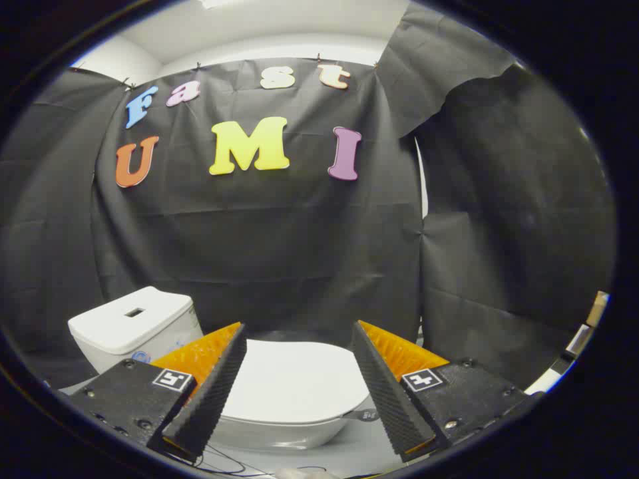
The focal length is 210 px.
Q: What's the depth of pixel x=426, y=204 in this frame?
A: about 90.9 cm
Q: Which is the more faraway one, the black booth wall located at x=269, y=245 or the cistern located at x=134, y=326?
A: the black booth wall
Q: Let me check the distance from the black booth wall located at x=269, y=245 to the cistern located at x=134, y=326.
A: about 76.9 cm
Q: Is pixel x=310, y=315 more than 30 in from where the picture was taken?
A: yes
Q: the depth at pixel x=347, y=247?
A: about 108.5 cm
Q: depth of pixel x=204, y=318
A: about 103.7 cm
